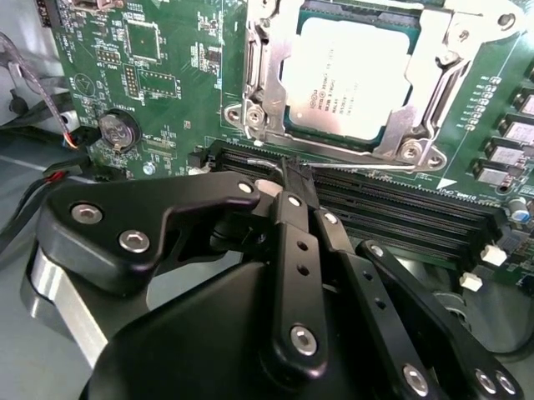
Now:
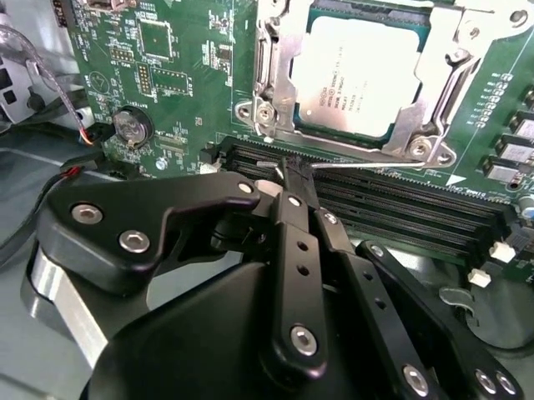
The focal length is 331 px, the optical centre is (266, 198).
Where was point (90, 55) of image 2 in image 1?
[75, 57]
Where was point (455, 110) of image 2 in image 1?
[445, 113]
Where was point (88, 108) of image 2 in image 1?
[73, 112]
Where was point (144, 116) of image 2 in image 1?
[131, 119]
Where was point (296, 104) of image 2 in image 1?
[286, 107]
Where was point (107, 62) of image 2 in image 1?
[93, 64]
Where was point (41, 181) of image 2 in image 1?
[22, 186]
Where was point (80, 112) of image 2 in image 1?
[65, 116]
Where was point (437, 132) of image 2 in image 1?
[428, 135]
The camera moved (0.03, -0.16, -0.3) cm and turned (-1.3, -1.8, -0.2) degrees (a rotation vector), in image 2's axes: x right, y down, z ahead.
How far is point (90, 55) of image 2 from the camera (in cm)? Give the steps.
Match in image 1: (75, 57)
Lens distortion: small
Without the rotation = (75, 57) rotated by (1.3, 1.8, 0.2) degrees = (87, 50)
Parallax in y = 50 − 55 = -5 px, too small to triangulate
Estimated depth ≈ 16.9 cm
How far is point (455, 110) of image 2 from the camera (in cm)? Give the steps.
Match in image 1: (445, 113)
Lens distortion: small
Without the rotation = (445, 113) rotated by (1.3, 1.8, 0.2) degrees = (460, 104)
Parallax in y = 104 − 110 = -6 px, too small to triangulate
Estimated depth ≈ 12.6 cm
